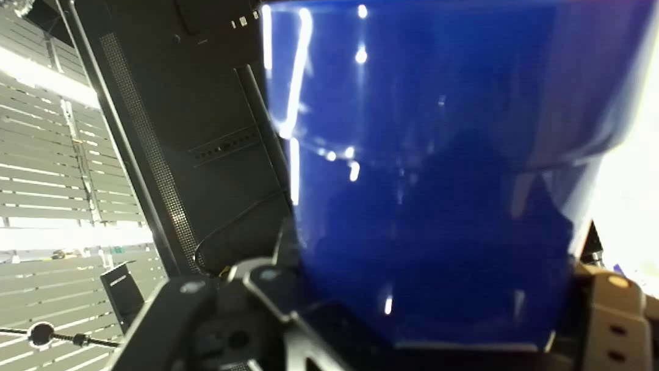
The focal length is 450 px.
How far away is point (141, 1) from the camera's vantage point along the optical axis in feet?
3.065

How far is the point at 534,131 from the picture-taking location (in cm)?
8.1

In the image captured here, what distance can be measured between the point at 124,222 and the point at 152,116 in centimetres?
323.8

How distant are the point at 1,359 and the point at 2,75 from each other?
197.6cm

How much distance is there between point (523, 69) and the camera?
0.075 metres

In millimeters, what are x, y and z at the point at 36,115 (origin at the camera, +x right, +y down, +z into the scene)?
(-2233, -537, 3401)

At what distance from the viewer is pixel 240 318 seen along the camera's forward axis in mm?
111

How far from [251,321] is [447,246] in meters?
0.052

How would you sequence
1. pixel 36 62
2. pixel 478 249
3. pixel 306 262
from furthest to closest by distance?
pixel 36 62 → pixel 306 262 → pixel 478 249

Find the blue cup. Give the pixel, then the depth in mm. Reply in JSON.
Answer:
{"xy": [443, 111], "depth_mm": 80}

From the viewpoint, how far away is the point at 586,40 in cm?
7.3

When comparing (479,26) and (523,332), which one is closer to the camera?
(479,26)

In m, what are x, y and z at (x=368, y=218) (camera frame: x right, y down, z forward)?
(0.009, 0.007, 0.098)

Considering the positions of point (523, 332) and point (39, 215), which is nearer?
point (523, 332)

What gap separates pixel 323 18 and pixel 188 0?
3.145ft

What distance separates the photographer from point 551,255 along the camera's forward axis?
10.1 centimetres

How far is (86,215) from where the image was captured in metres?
3.509

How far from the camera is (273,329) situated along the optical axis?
0.350 ft
